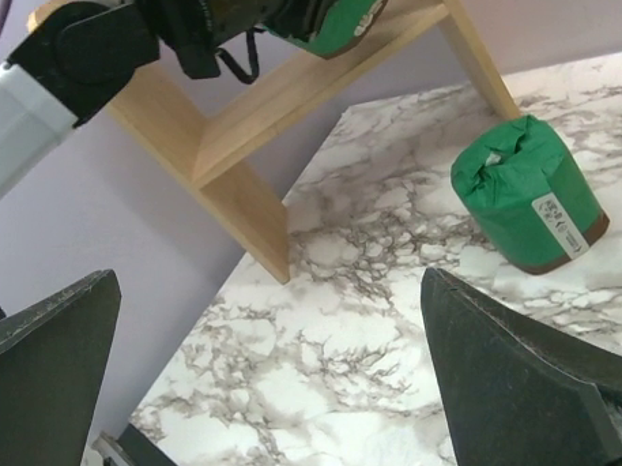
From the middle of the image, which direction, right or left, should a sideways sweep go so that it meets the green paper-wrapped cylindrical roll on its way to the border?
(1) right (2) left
(1)
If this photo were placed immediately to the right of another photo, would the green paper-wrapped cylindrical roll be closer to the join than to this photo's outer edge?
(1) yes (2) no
(2)
